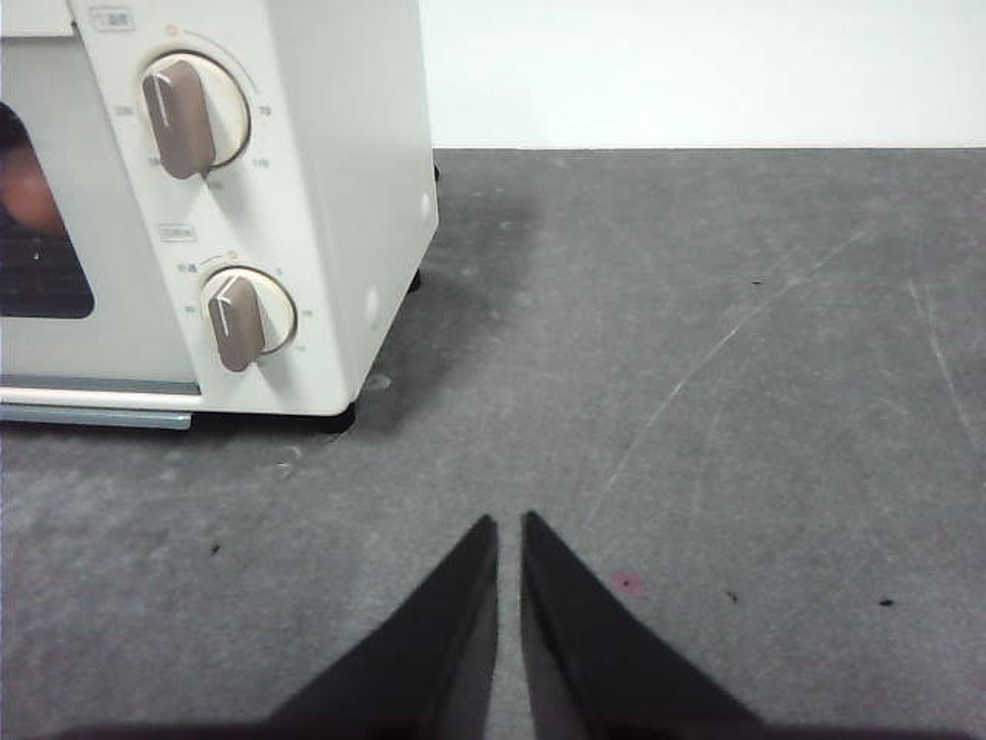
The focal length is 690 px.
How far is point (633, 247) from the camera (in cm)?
49.7
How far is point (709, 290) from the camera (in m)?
0.44
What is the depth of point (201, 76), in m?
0.22
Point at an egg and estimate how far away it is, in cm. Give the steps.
Position in the image: (25, 193)
Endpoints: (7, 152), (40, 233)
Apparent size = sqrt((40 - 7)^2 + (233 - 152)^2) = 87 px
True size ≈ 3.1 cm
Depth = focal length * true size / apparent size = 690 * 3.1 / 87 = 24.6 cm
